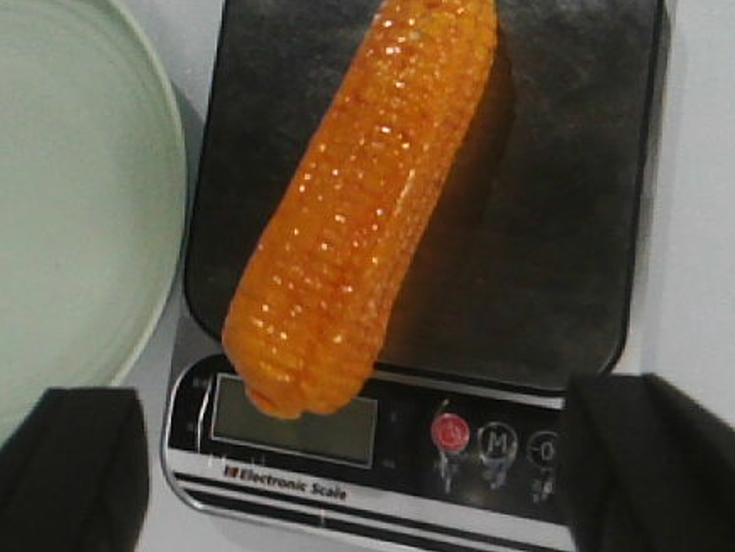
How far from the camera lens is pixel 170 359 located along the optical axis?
0.303m

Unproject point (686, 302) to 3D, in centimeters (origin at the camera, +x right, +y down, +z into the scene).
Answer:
(10.2, 0.8, 27.5)

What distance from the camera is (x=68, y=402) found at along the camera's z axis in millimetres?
104

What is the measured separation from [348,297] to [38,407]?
121 millimetres

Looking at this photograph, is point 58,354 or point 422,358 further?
point 58,354

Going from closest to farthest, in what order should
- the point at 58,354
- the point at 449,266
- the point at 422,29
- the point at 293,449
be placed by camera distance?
1. the point at 422,29
2. the point at 449,266
3. the point at 293,449
4. the point at 58,354

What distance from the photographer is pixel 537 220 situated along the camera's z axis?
0.248 meters

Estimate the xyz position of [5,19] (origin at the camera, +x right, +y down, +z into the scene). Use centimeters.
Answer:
(-14.1, -10.0, 31.6)

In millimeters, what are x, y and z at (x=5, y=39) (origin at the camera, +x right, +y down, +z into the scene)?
(-141, -92, 317)

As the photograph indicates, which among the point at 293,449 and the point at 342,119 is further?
the point at 293,449

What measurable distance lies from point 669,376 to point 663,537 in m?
0.202

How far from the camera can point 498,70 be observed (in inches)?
9.89

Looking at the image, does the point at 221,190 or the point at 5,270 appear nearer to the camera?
the point at 221,190

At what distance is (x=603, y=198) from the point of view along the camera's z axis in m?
0.245

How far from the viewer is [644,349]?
0.277 metres

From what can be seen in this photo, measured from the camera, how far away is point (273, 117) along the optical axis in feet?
0.864

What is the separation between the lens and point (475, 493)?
0.861 feet

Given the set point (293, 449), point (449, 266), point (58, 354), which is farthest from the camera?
point (58, 354)

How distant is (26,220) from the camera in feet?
1.030

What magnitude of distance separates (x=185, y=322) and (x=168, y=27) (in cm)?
11.5

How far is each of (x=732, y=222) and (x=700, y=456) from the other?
200mm

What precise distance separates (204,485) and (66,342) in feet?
0.252

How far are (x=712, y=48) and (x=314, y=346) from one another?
168mm
